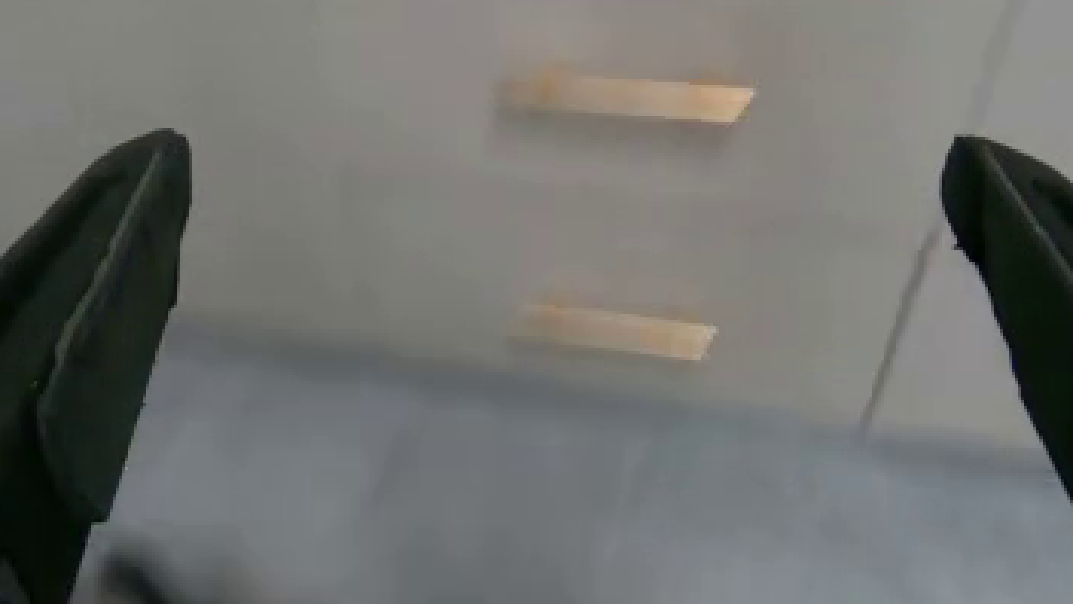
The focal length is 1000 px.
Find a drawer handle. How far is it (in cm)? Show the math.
Position in the image: (556, 324)
Edge pixels: (520, 319), (708, 345)
Apparent size = sqrt((708 - 520)^2 + (345 - 319)^2) = 190 px
True size ≈ 15.1 cm
Depth = focal length * true size / apparent size = 1000 * 15.1 / 190 = 79.5 cm
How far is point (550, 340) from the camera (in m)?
0.83
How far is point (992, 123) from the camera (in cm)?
58.3
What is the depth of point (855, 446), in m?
0.82
